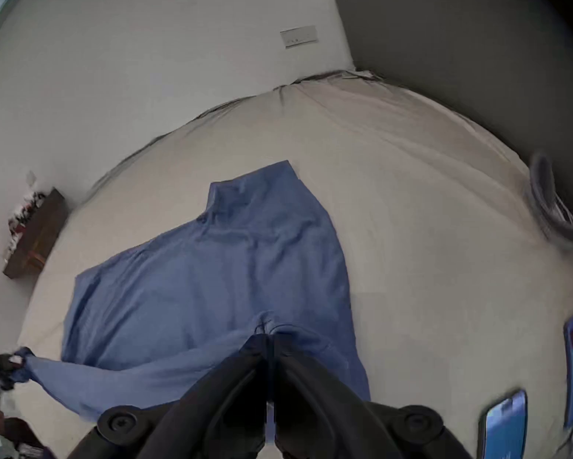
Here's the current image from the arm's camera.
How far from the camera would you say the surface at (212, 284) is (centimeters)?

Around 27.1 centimeters.

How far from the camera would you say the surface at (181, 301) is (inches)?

Around 10.4 inches.

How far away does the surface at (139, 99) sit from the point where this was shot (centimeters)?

Around 84.2 centimeters.

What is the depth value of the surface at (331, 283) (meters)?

Around 0.230 meters.

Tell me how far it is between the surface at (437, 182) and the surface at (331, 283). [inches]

Around 9.8 inches.

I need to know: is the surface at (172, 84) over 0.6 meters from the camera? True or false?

True.

